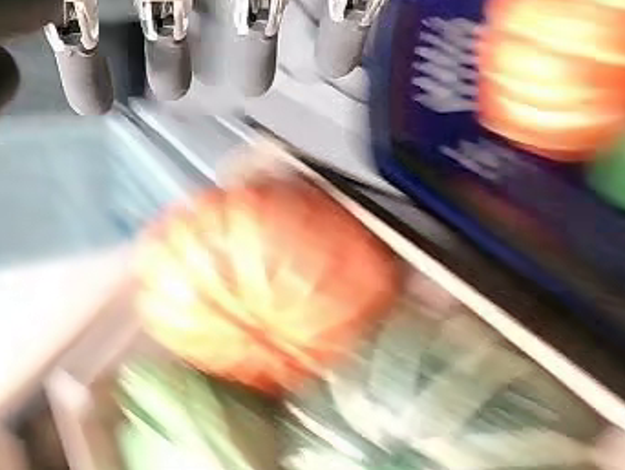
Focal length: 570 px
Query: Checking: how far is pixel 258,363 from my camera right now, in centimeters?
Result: 51.3 cm
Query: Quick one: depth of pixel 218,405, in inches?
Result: 20.9 in
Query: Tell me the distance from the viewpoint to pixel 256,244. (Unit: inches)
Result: 19.5 in
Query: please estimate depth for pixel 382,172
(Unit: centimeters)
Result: 61.8 cm
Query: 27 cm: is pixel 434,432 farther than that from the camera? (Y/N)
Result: Y
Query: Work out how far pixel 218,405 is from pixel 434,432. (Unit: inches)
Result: 8.2 in
